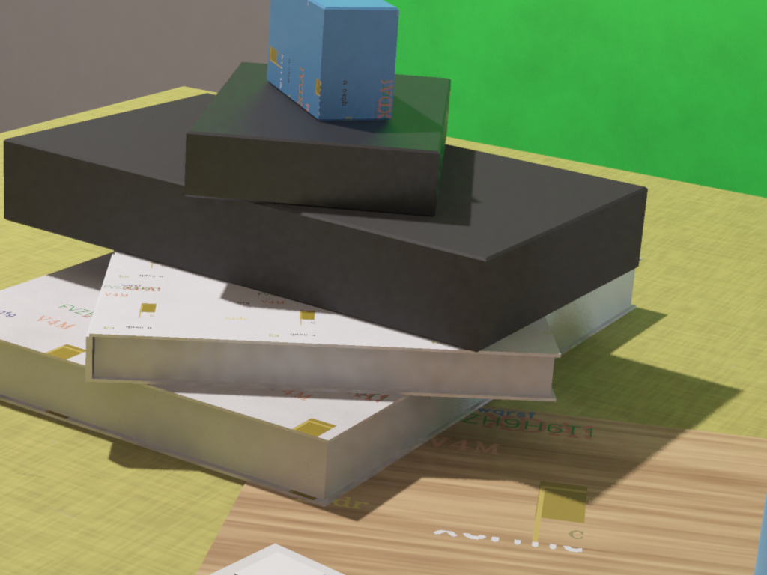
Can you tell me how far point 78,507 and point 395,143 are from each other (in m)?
0.16

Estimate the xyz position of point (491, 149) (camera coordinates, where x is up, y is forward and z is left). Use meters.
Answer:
(0.075, 0.939, -0.059)

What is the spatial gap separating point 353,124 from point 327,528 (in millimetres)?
151

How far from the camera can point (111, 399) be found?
0.54m

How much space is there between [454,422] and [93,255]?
0.21 m

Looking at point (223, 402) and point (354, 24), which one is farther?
point (354, 24)

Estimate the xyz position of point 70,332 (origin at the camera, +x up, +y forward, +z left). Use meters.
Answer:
(-0.015, 0.566, 0.103)

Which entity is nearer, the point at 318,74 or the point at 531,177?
the point at 318,74

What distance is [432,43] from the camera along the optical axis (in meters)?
1.13

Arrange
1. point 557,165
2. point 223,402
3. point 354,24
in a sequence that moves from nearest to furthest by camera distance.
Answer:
point 223,402 → point 354,24 → point 557,165

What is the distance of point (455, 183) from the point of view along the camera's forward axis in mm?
598

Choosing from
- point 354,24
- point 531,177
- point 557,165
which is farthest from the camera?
point 557,165

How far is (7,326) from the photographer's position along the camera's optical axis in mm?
567

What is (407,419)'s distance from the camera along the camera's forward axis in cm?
54.1

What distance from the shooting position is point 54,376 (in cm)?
55.0

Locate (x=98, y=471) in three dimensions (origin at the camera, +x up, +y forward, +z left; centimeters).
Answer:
(-5.5, 51.8, 8.6)

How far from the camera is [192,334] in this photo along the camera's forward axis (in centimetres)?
52.7

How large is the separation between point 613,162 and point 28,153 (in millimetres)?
551

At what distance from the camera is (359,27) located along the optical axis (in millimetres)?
571

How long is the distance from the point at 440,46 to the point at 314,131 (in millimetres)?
578

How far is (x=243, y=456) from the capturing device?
517 mm

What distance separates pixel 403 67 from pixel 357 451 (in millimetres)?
659

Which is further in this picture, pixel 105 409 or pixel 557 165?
pixel 557 165
